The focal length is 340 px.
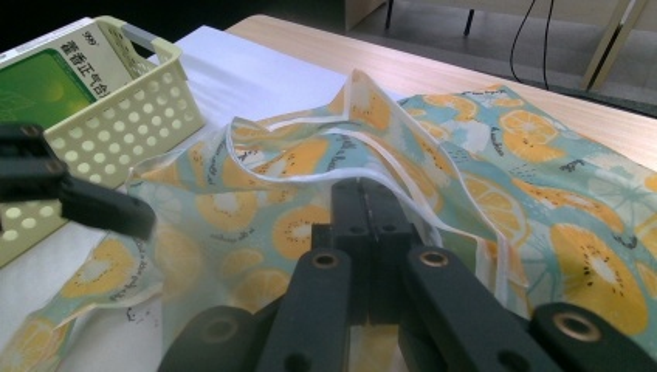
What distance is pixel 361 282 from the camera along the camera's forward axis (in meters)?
0.08

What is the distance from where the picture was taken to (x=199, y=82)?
434 millimetres

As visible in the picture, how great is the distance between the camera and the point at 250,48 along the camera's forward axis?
472 mm

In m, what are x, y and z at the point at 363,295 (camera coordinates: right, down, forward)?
(0.008, 0.026, 0.079)

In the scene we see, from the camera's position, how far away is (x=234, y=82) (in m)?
0.42

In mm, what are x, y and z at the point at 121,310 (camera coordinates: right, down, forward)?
(-146, 89, 237)

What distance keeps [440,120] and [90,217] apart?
27.2 centimetres

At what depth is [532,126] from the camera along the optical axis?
0.29m

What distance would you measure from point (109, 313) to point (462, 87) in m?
0.39

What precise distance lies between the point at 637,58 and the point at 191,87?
1.70m

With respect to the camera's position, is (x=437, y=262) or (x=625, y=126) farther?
(x=625, y=126)

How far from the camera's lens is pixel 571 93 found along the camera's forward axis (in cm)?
126.0

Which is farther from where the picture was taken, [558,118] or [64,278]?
[558,118]

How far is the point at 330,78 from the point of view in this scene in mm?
393

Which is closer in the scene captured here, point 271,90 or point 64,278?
point 64,278

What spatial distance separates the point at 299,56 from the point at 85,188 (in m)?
0.38

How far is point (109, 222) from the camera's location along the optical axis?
153 mm

